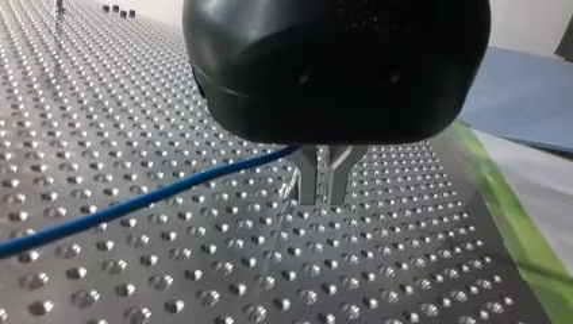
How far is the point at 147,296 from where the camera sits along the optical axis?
0.521 feet

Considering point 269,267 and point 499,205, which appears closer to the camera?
point 269,267

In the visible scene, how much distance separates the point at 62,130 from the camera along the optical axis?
10.22 inches

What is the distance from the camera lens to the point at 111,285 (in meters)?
0.159

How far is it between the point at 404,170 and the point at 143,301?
0.895ft

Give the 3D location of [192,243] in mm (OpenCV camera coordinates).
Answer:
(-47, 33, 195)

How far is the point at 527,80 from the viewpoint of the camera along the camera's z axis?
91.2cm

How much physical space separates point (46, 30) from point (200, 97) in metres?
0.213

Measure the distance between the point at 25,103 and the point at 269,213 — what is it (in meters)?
0.186

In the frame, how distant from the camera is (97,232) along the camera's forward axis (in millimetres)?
184

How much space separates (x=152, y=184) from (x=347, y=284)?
0.121 meters

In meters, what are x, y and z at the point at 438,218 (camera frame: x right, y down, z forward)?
(0.108, 0.032, 0.301)

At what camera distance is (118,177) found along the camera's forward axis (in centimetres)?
22.9

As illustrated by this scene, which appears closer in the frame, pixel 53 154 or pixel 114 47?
pixel 53 154

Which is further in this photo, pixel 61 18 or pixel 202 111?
pixel 61 18

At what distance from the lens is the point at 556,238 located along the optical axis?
0.337 m

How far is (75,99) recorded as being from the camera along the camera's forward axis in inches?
12.15

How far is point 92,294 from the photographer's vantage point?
152 mm

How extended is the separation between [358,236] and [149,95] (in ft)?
0.750

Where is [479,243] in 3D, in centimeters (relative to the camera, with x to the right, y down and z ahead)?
(13.0, 4.8, 28.5)

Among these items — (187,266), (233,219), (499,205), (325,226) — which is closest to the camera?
(187,266)

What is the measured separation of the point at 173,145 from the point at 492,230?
24.2 cm

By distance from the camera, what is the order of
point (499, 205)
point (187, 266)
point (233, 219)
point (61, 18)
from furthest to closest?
point (61, 18) > point (499, 205) > point (233, 219) > point (187, 266)
